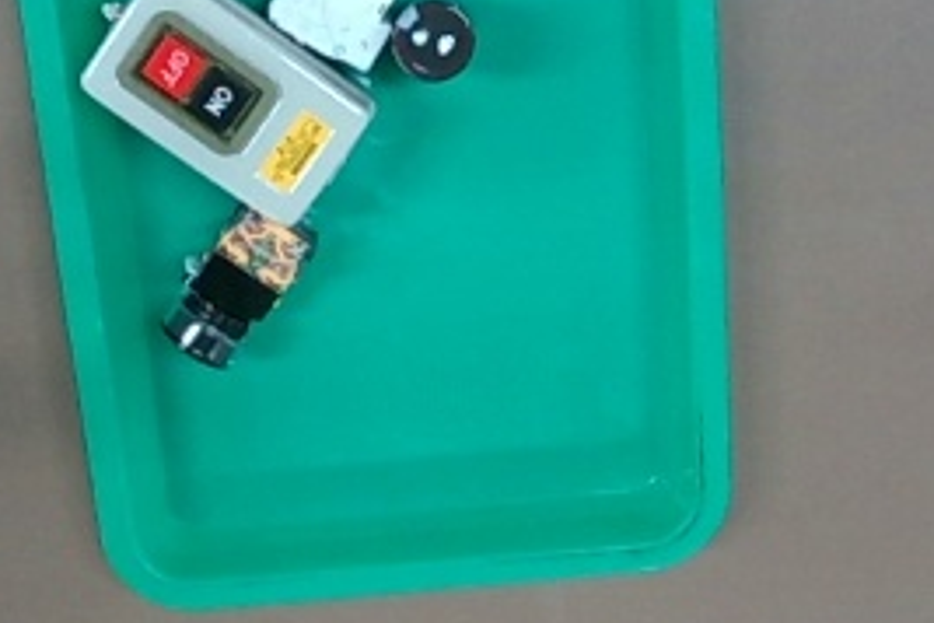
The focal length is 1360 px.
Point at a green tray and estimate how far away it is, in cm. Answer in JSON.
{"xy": [484, 390], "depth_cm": 58.2}
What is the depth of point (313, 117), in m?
0.503
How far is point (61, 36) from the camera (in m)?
0.513
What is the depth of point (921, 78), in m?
0.554
